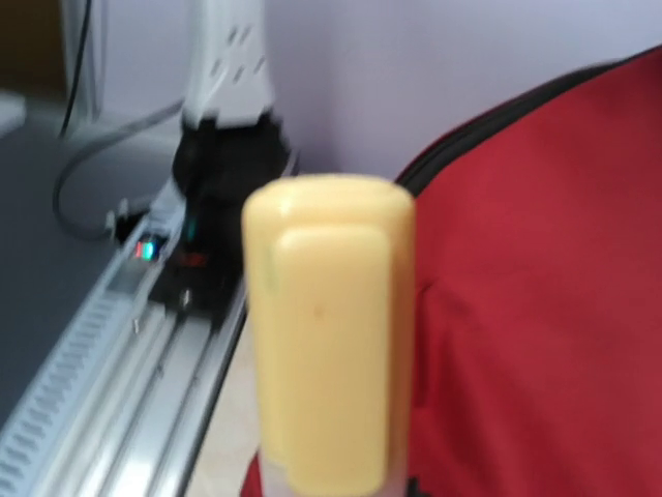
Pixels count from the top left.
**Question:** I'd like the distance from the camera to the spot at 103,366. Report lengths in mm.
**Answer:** Around 379 millimetres.

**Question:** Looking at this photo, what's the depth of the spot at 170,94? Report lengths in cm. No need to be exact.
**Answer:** Depth: 66 centimetres.

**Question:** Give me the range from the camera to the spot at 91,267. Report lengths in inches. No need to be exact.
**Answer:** Somewhere near 18 inches.

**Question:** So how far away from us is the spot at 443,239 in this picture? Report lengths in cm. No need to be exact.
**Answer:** 18 centimetres.

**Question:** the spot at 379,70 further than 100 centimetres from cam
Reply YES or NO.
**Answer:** NO.

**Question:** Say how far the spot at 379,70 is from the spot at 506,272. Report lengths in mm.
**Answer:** I get 473 millimetres.

